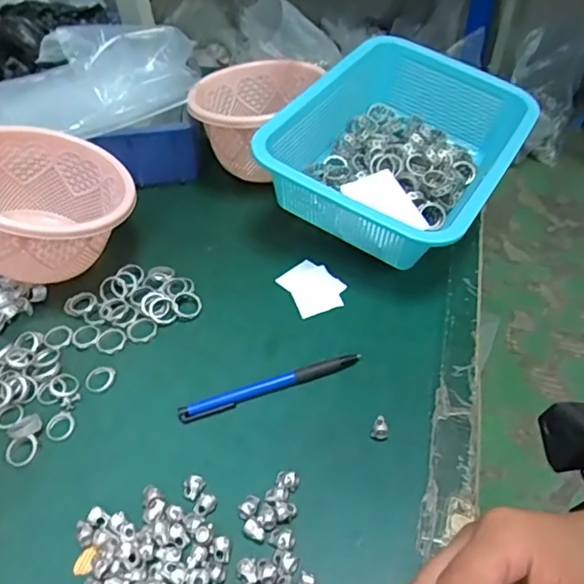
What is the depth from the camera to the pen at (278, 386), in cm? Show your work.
Opposite edges: (178, 417), (360, 357)
Physical size parallel to the image plane ≈ 14.2 cm
Size in the image = √((360 − 178)² + (417 − 357)²) = 192 px
Focal length ≈ 530 px
Distance = focal length × physical size ÷ size in the image = 530 × 14.2 ÷ 192 = 39.2 cm
